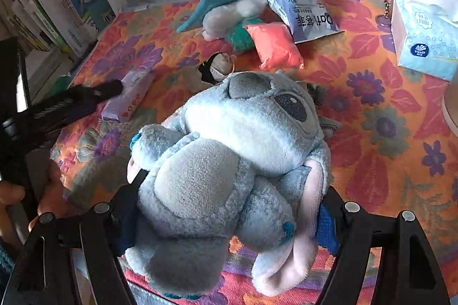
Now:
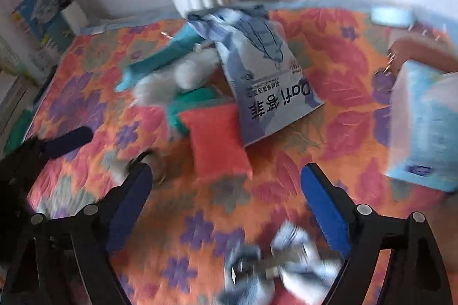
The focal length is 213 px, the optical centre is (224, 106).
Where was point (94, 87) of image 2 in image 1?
[145, 43]
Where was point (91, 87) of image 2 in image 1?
[142, 43]
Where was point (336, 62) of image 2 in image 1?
[348, 12]
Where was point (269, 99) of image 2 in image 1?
[307, 17]
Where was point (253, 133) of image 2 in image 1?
[300, 36]
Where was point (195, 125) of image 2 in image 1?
[259, 31]
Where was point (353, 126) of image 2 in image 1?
[367, 41]
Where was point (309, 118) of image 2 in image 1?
[335, 38]
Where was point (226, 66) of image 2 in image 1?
[273, 3]
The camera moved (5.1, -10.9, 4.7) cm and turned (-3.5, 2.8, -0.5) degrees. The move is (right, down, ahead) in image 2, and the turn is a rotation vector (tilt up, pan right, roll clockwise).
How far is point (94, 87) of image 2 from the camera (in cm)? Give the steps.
In image 1: (145, 43)
Lens distortion: too large to triangulate
Depth by eye ≈ 29.9 cm
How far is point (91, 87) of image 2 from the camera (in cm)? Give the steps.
In image 1: (142, 43)
Lens distortion: too large to triangulate
Depth by eye ≈ 30.3 cm
